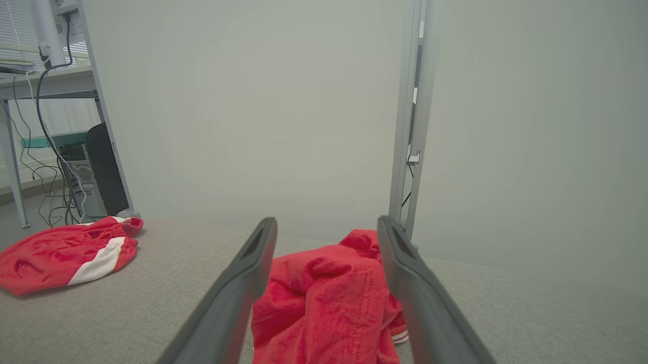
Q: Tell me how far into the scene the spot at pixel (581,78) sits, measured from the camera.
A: About 18.8 inches.
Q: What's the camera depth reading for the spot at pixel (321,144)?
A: About 26.8 inches.
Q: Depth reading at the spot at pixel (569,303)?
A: About 12.2 inches.
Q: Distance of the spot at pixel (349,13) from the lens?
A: About 22.2 inches.
